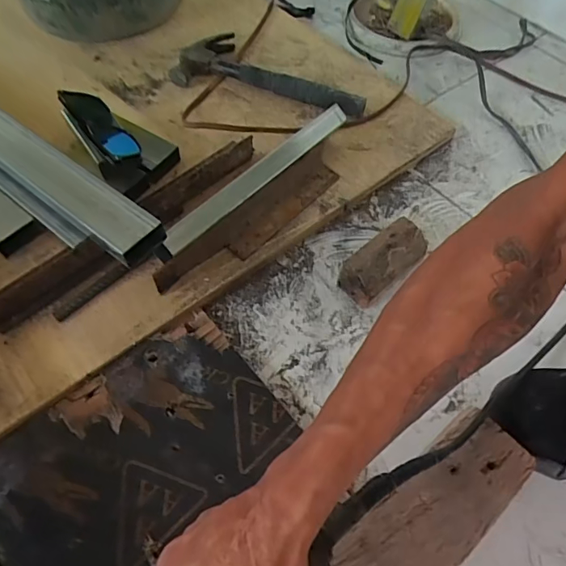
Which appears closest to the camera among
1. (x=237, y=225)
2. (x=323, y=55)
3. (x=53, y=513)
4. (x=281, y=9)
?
(x=53, y=513)

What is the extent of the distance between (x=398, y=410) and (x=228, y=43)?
2.193ft

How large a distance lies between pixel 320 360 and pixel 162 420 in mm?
169

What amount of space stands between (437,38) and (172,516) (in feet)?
2.593

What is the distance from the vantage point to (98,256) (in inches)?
19.86

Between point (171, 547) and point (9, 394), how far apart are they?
0.258 m

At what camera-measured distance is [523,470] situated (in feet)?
1.306

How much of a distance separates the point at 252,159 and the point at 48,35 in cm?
42.3

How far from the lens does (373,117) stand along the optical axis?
26.12 inches

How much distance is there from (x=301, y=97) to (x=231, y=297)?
346 mm

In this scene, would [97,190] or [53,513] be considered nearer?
[53,513]

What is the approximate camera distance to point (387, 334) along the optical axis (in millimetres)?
286

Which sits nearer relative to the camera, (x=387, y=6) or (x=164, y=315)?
(x=164, y=315)

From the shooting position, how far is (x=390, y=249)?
20.25 inches

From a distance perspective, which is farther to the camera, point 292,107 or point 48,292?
point 292,107

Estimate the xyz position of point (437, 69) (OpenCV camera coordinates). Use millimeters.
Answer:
(260, -360, 781)

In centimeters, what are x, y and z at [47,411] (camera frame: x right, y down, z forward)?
(-22.3, 12.1, 43.8)

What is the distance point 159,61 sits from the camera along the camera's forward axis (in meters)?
0.723

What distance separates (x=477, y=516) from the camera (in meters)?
0.378

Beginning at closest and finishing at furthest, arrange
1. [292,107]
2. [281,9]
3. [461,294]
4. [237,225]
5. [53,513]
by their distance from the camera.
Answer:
[461,294], [53,513], [237,225], [292,107], [281,9]

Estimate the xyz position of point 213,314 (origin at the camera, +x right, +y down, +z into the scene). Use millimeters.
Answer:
(-76, 34, 511)

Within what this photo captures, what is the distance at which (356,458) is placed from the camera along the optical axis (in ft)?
0.862

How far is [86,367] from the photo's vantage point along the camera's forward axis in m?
0.456
